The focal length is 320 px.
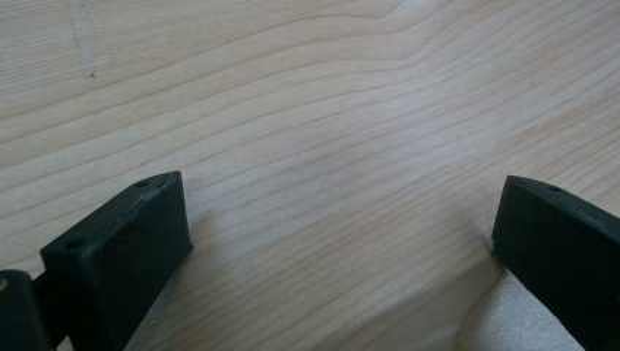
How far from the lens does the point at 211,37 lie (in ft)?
0.436

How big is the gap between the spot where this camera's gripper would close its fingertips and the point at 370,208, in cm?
1.6

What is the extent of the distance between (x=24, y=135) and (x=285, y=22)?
0.108 metres

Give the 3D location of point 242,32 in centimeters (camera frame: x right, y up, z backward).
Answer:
(-2.9, 6.1, -13.4)

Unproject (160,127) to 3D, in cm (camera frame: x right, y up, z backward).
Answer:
(-5.4, 1.7, -11.4)

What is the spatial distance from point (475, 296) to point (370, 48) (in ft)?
0.323

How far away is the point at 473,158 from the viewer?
110 mm

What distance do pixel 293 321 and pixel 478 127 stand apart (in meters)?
0.092

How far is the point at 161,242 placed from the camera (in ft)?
0.242

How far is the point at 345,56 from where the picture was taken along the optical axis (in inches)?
5.08

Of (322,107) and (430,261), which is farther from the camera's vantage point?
(322,107)

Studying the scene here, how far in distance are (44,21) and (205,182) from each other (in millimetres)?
108

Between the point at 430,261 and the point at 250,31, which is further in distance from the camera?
the point at 250,31

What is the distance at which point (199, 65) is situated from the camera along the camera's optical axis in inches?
4.98

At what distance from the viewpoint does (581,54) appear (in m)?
0.130

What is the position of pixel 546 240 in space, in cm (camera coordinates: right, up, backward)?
(5.2, -1.4, -7.0)

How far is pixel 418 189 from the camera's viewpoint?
0.105 meters

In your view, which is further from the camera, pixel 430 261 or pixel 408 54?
pixel 408 54

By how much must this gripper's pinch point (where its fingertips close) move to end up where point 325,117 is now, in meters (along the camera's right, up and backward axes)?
(-0.004, 0.029, -0.003)

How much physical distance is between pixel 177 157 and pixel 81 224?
0.165 ft

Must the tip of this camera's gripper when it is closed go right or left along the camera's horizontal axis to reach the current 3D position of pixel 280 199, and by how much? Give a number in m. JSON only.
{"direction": "left", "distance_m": 0.019}

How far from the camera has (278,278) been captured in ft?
0.304

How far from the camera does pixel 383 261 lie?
0.312 feet

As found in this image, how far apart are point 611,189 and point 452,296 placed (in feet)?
0.225

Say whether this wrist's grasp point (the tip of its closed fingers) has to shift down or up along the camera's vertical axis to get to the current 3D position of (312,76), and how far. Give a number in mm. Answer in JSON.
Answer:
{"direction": "up", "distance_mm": 46}
